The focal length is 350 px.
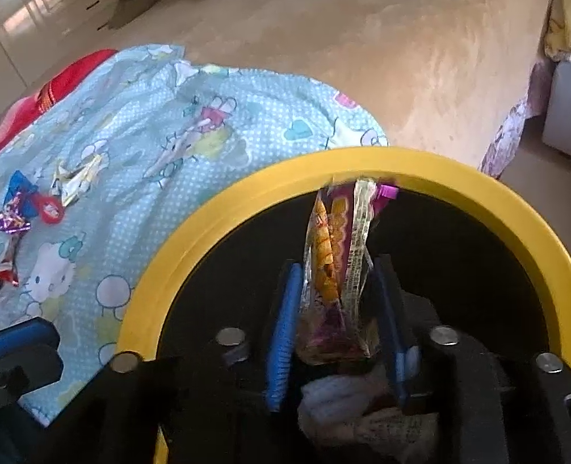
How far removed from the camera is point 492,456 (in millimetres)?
44

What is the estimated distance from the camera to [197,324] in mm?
231

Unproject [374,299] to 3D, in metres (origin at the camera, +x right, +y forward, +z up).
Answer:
(0.026, 0.103, -0.021)

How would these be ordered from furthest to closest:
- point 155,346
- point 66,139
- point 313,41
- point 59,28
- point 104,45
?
point 59,28 → point 104,45 → point 66,139 → point 313,41 → point 155,346

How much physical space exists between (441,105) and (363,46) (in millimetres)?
127

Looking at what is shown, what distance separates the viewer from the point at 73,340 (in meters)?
0.259

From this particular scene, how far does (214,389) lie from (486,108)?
1.904 ft

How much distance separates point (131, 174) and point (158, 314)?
190 millimetres

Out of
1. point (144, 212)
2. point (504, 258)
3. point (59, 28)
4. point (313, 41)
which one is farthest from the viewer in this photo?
point (59, 28)

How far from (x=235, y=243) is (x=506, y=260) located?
0.181 m

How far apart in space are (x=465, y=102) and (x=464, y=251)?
0.334 m

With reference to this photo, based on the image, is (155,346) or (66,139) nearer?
(155,346)

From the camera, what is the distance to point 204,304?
0.776ft

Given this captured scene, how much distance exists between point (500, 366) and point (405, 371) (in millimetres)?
25

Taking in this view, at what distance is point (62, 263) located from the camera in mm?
316

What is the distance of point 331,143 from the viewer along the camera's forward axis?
0.323m

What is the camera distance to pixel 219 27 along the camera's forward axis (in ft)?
2.174

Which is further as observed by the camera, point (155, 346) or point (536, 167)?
point (536, 167)

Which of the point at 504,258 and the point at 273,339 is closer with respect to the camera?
the point at 273,339

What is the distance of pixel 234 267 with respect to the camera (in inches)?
9.76

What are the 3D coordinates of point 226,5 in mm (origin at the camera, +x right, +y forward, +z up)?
(-177, 786, 593)

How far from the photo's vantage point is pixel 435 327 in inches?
3.13

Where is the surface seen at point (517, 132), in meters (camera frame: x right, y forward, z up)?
(0.487, 0.599, 0.202)
